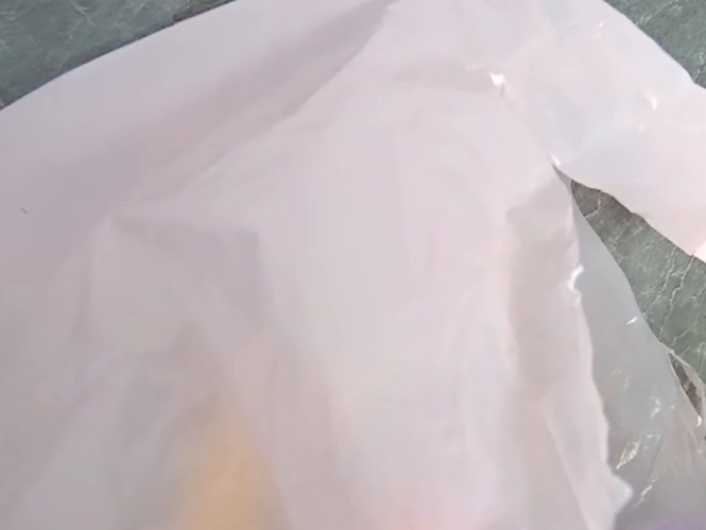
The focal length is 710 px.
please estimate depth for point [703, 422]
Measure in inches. 11.3 in.
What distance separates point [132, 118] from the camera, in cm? The camera is 34.4 cm from point [132, 118].
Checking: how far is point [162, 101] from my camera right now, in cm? Maybe 34.5 cm.
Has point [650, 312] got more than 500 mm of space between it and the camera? No.
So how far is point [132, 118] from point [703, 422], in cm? Roughly 27.5 cm in a straight line.
